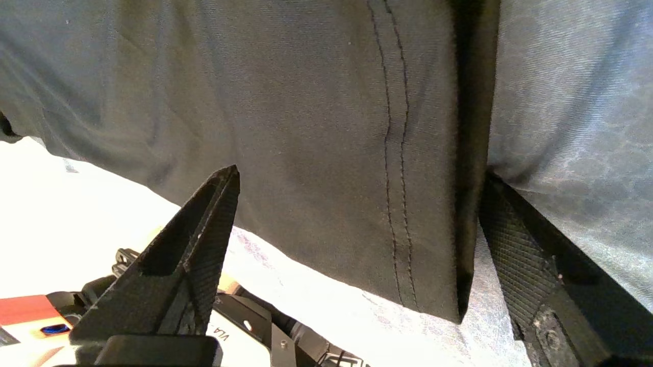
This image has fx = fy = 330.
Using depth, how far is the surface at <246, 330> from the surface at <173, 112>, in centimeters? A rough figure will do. 42
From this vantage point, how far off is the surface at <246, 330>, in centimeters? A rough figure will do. 51
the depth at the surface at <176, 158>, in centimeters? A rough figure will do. 21
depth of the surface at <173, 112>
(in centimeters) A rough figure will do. 19
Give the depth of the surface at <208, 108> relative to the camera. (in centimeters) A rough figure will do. 17
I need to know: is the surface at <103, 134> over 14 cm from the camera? yes
